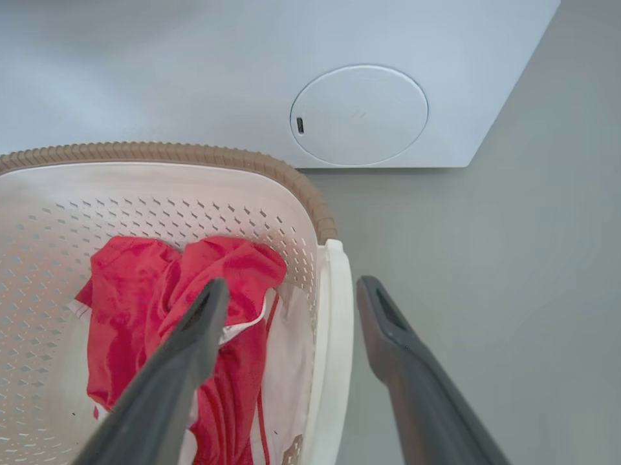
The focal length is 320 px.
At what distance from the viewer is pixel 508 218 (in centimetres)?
34.5

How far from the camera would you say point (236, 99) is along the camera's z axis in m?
0.28

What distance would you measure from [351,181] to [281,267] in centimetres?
17.6

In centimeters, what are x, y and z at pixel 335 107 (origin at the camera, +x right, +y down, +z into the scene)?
(2.2, -11.1, 29.3)

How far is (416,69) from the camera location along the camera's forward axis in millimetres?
260

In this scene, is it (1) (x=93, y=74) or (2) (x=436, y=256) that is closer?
(1) (x=93, y=74)

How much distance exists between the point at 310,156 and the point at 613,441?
0.37 meters

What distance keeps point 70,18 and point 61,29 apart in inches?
0.53

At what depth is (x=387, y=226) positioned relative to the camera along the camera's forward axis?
349 millimetres

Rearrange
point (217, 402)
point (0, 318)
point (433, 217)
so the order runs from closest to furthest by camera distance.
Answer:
point (217, 402) → point (0, 318) → point (433, 217)

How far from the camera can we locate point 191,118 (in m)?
0.30

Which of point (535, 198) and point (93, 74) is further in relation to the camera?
point (535, 198)

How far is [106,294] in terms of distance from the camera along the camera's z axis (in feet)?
0.95

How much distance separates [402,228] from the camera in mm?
347

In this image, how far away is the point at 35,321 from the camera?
26.9 cm

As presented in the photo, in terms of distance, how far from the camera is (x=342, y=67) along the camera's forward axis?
0.26 m

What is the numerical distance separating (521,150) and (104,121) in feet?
1.48

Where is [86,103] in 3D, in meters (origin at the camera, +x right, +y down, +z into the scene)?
(-0.209, -0.121, 0.286)

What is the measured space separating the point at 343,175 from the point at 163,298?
241 millimetres

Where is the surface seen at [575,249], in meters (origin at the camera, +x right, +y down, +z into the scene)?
(0.263, 0.017, 0.326)

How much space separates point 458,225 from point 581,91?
0.835 ft

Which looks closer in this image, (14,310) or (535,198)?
(14,310)

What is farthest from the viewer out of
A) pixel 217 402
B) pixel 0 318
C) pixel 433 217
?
pixel 433 217
